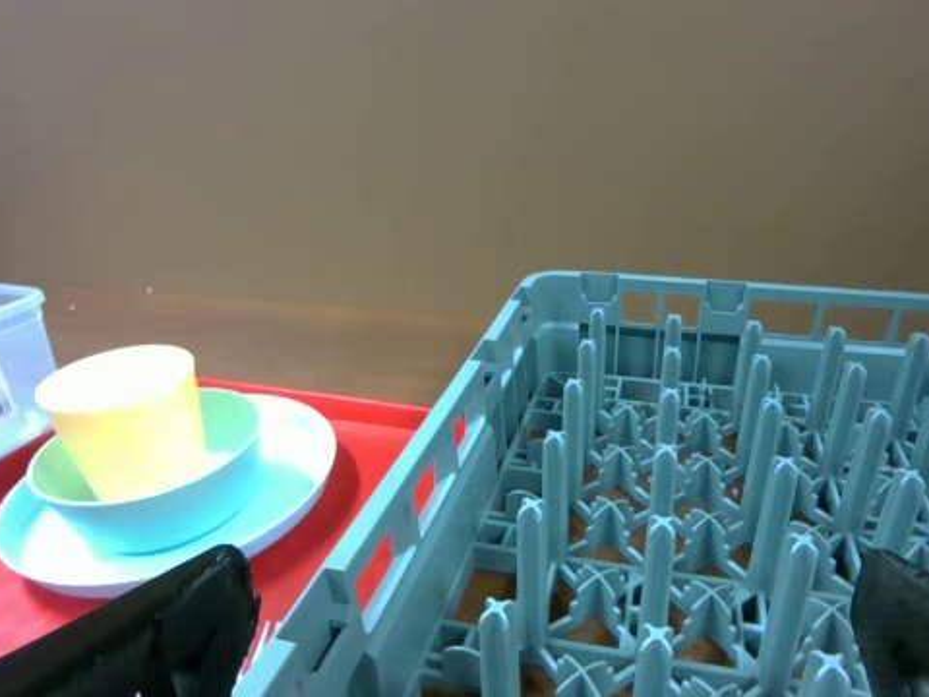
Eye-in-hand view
How far does the camera sit from the red tray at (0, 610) (cm)? Round it.
31
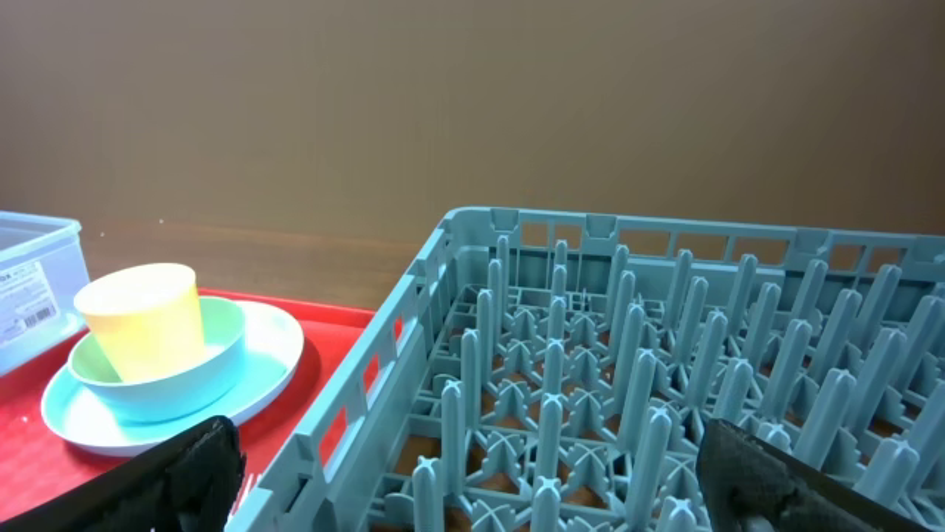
How far does the camera sit from the yellow cup (cm)? Round it.
33
